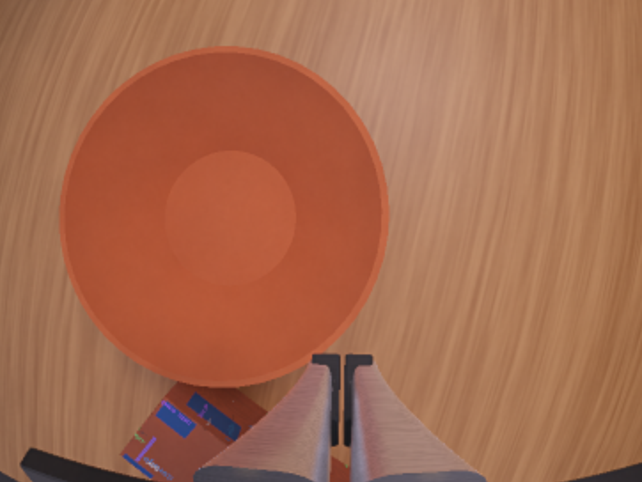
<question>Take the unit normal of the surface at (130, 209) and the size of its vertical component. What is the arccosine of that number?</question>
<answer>Around 46°.</answer>
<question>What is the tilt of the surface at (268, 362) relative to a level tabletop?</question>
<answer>Around 54°.</answer>
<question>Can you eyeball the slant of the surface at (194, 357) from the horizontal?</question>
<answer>Around 52°.</answer>
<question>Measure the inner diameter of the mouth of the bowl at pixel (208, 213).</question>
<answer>Around 17.1 centimeters.</answer>
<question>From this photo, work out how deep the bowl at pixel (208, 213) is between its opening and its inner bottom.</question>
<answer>Around 5.0 centimeters.</answer>
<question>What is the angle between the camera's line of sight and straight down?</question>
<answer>Around 2°.</answer>
